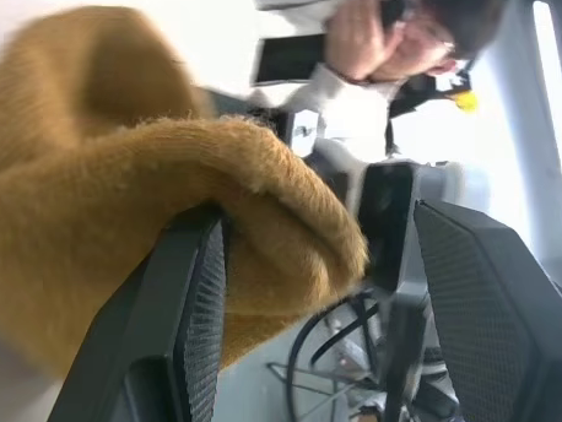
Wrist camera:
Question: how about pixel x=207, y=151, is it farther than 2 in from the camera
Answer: yes

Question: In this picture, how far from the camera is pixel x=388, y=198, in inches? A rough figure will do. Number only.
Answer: 7

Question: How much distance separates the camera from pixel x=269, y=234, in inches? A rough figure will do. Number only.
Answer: 4

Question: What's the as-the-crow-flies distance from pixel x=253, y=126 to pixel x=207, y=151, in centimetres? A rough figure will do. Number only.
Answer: 1

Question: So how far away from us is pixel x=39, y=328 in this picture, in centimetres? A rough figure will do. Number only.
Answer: 11

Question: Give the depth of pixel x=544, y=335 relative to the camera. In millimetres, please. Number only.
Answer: 60

